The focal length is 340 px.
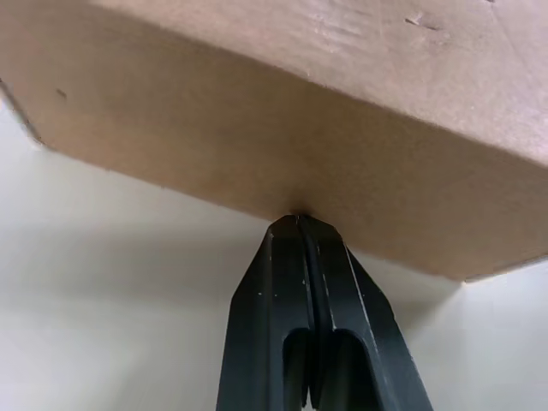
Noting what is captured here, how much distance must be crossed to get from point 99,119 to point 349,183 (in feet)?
0.188

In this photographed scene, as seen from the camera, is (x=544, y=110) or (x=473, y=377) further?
(x=473, y=377)

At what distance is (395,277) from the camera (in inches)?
4.07

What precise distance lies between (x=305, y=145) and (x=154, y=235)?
0.165 ft

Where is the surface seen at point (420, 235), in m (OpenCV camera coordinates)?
(0.038, 0.007, 0.088)

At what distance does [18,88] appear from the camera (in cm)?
7.3

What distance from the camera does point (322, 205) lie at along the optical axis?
8.5 centimetres

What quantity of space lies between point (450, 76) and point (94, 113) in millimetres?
73

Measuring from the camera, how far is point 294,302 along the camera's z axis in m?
0.060

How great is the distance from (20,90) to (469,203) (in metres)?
0.099

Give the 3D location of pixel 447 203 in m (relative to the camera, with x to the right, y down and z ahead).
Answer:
(0.037, -0.001, 0.071)

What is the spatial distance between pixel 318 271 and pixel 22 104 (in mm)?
79

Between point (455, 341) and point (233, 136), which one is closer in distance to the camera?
point (233, 136)

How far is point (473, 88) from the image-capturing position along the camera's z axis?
61 mm

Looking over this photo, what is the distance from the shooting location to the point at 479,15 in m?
0.072

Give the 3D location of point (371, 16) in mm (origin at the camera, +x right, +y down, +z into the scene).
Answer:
(18, -36, 63)

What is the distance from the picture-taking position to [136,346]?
0.078 m

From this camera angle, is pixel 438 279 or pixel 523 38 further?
pixel 438 279

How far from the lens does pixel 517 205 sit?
66mm

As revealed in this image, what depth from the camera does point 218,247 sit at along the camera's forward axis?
93 millimetres

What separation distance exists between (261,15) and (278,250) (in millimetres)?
44
